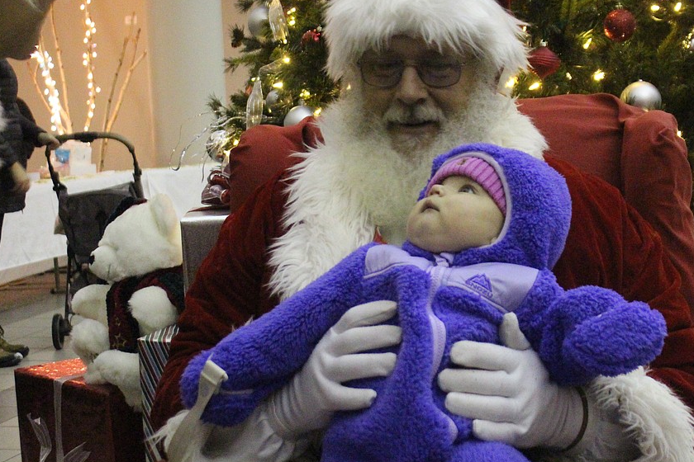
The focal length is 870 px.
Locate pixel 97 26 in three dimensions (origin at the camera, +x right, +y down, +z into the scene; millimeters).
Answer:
(-2915, -2389, 10398)

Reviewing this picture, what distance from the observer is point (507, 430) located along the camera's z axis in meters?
1.38

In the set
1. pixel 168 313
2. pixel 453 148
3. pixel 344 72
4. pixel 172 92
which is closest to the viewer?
pixel 453 148

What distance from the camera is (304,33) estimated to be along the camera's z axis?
3.65 metres

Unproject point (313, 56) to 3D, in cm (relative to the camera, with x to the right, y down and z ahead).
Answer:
(-14, -73, 364)

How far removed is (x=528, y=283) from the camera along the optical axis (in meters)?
1.45

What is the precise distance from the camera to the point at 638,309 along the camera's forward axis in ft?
4.35

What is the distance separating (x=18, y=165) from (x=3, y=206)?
0.66m

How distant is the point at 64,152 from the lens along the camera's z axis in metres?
7.33

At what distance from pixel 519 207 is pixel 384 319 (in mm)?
311

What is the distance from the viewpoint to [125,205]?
309 centimetres

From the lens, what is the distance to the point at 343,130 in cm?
203

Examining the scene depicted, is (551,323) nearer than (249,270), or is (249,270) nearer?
(551,323)

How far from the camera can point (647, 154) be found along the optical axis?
6.70 ft

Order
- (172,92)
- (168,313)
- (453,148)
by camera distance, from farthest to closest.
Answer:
(172,92) > (168,313) > (453,148)

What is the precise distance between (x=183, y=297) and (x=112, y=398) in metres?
0.36

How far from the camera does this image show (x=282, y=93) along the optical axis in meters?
3.76

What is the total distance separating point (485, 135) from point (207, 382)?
84cm

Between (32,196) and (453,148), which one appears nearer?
(453,148)

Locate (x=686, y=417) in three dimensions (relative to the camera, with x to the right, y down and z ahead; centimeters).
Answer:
(59, 32, 147)

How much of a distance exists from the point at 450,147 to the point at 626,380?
68 centimetres

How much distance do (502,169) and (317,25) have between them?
89.7 inches

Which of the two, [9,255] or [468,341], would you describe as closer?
[468,341]
